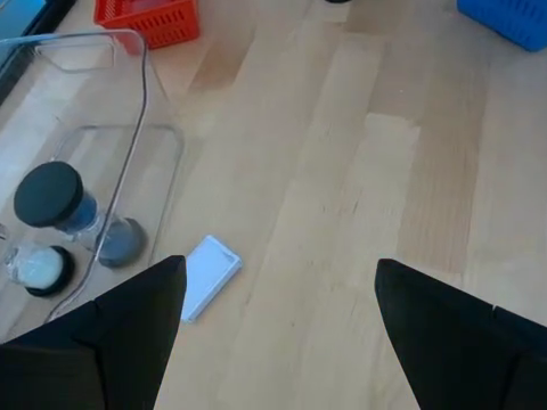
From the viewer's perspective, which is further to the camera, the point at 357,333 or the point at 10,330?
the point at 10,330

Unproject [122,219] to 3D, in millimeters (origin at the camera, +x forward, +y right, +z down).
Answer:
(318, -135, 13)

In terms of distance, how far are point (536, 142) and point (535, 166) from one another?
0.023m

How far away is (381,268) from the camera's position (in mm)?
107

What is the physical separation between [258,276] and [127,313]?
22.6cm

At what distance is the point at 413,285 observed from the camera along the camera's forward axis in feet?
0.288

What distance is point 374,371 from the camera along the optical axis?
0.250 meters

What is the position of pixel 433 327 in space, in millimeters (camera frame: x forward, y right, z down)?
(80, 34, 26)

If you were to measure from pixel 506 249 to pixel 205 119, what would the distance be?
11.02 inches

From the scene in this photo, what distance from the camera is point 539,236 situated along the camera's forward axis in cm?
27.6

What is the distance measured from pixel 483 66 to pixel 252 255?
0.890 feet

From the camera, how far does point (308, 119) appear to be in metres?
0.351

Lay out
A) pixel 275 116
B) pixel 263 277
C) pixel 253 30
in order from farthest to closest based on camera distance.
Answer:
pixel 253 30
pixel 275 116
pixel 263 277

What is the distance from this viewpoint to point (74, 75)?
0.431 meters

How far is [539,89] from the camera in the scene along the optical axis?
331mm

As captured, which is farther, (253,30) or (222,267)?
(253,30)

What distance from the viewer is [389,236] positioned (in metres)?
0.290

